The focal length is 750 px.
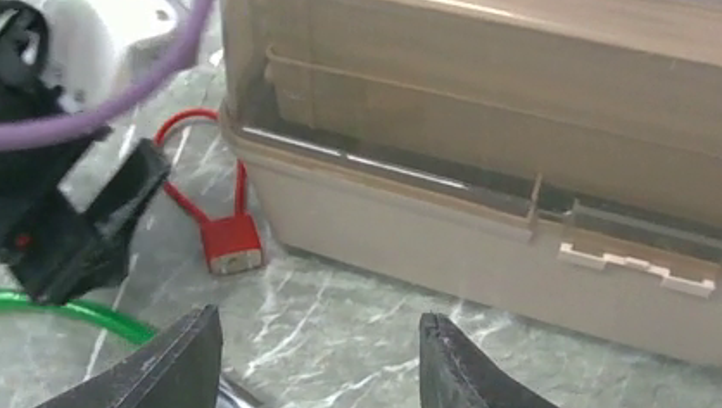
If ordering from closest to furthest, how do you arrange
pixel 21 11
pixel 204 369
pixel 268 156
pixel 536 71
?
pixel 204 369 < pixel 536 71 < pixel 21 11 < pixel 268 156

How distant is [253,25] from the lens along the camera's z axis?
35.1 cm

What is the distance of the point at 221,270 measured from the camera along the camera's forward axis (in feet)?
1.492

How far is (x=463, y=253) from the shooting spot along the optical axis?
0.400 meters

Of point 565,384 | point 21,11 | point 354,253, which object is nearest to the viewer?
point 21,11

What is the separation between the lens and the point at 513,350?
1.400 ft

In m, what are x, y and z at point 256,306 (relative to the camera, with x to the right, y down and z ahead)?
(-0.062, 0.062, 0.445)

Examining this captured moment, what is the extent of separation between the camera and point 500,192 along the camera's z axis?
0.356 meters

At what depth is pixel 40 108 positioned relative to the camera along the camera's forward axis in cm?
34.5

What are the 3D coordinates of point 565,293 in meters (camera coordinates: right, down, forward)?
(0.108, 0.047, 0.397)

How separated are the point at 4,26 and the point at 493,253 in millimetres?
255

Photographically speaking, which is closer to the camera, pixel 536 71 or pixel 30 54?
pixel 536 71

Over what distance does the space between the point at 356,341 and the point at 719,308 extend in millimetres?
190

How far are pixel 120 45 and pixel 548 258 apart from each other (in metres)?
0.226

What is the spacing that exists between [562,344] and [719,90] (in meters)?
0.187

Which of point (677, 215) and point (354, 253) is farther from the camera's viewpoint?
point (354, 253)

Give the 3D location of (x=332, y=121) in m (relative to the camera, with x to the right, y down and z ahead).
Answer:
(-0.014, -0.041, 0.380)

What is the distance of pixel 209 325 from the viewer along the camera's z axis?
0.459 ft

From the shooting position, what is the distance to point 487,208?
364mm

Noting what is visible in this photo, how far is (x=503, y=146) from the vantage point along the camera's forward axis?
13.87 inches

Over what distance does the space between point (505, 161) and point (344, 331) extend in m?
0.144

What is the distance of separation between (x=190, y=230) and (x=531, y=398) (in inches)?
16.00

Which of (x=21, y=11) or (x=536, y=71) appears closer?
(x=536, y=71)
